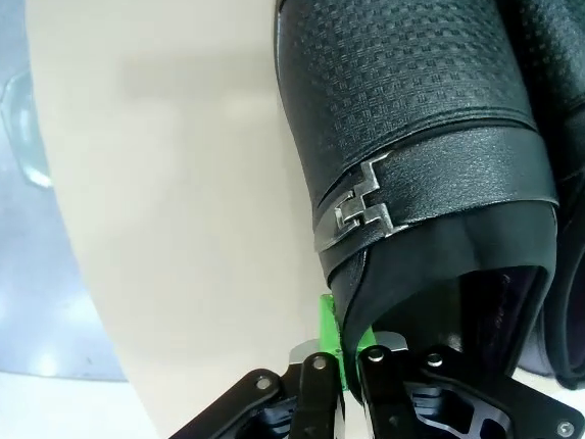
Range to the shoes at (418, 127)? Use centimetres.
about 10.2 cm
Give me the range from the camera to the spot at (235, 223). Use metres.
about 0.185 m
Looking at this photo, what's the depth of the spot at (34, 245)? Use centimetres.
about 113.1 cm
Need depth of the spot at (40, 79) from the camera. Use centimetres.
about 14.5 cm
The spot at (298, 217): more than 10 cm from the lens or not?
yes
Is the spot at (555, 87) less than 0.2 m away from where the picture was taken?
yes
